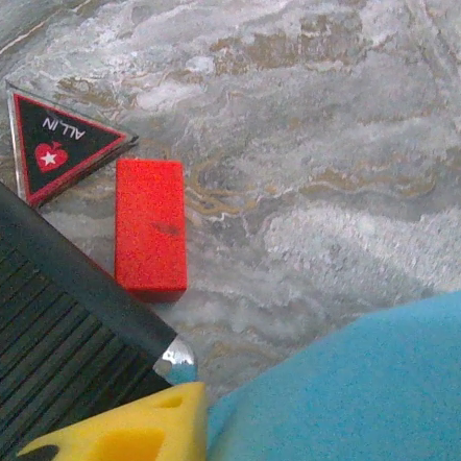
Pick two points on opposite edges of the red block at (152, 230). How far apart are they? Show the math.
Actual span ≈ 2.9 cm
Edges: (116, 230), (185, 230)
Apparent span = 185 - 116 = 69 px
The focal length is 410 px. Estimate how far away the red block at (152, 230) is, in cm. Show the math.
Depth = focal length * actual span / apparent span = 410 * 2.9 / 69 = 17.2 cm
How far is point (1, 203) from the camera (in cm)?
12.9
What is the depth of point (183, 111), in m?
0.230
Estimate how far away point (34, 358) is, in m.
0.118
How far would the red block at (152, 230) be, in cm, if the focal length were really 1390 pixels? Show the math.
Depth = focal length * actual span / apparent span = 1390 * 2.9 / 69 = 58.4 cm
